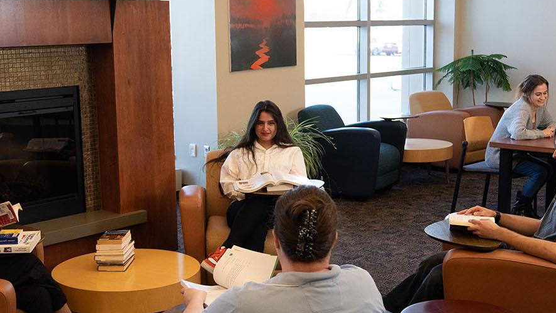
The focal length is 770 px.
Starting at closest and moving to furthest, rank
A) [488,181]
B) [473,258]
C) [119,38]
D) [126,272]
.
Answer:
[473,258]
[126,272]
[119,38]
[488,181]

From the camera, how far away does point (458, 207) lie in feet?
21.6

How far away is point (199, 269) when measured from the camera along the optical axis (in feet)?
12.4

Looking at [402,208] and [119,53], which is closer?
[119,53]

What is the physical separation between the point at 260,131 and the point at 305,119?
2.25m

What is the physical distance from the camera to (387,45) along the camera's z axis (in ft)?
28.3

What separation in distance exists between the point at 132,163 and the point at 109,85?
474 millimetres

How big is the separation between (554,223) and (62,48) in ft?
9.32

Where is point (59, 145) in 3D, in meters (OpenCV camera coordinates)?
(-1.30, -0.07, 4.56)

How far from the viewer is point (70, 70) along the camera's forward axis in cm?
452

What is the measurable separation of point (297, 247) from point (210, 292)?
2.93 feet

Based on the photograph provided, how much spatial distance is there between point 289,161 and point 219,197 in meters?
0.48

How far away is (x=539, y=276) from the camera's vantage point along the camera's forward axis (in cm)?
296

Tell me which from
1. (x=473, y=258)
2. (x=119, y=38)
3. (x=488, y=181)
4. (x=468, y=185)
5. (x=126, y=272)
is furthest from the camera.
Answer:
(x=468, y=185)

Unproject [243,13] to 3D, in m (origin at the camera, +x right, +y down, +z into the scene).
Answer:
(-0.29, -1.21, 6.53)

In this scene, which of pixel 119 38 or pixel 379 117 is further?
pixel 379 117

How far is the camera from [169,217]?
475cm

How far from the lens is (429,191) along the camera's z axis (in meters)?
7.21

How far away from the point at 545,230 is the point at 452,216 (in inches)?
15.8

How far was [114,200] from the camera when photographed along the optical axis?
4.60m

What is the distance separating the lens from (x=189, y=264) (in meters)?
3.85

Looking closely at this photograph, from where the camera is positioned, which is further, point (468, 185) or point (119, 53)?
point (468, 185)

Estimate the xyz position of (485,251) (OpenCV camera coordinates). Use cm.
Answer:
(84, 38, 311)
